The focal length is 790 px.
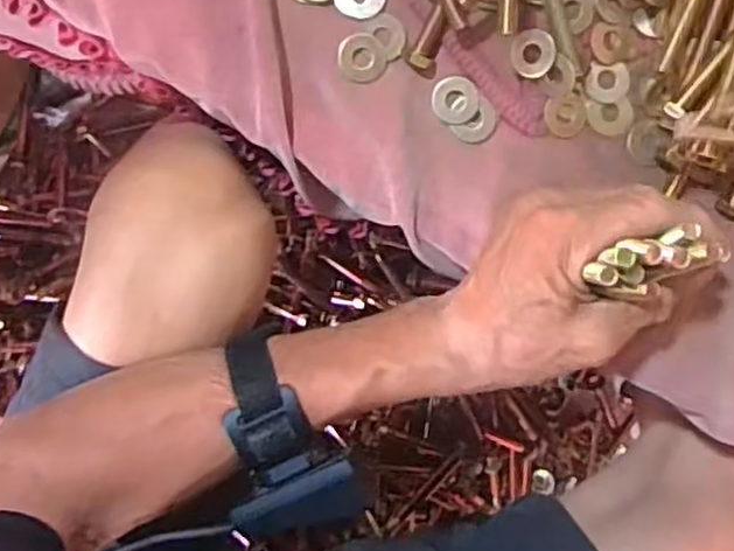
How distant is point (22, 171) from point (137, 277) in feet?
1.548

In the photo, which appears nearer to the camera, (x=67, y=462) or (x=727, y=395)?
(x=67, y=462)

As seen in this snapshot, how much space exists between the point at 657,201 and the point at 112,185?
0.873 ft

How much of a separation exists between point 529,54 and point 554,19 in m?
0.029

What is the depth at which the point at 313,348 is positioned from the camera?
387 mm

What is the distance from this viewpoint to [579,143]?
0.426m

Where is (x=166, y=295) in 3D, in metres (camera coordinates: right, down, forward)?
(-0.100, 0.009, 0.389)

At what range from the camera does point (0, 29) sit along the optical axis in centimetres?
55.3

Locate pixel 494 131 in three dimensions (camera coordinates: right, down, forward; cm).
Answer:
(6.8, -7.8, 42.0)

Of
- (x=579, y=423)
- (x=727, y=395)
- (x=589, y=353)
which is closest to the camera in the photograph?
(x=589, y=353)

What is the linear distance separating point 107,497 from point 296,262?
0.448 meters

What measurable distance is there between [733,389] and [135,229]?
13.51 inches

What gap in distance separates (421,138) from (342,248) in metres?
0.402

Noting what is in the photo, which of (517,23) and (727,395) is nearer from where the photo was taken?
(517,23)

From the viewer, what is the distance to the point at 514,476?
797 mm

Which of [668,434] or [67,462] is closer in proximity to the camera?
[67,462]

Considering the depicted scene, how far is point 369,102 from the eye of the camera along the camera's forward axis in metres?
0.410

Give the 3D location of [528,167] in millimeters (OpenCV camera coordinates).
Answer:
(87, -60, 426)

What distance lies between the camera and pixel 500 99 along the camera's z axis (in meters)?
0.415

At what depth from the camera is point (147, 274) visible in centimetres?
38.6

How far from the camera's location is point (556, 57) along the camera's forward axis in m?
0.404

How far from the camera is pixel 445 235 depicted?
1.435ft

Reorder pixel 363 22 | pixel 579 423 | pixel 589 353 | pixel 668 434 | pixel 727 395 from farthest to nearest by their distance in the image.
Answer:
pixel 579 423 → pixel 668 434 → pixel 727 395 → pixel 363 22 → pixel 589 353
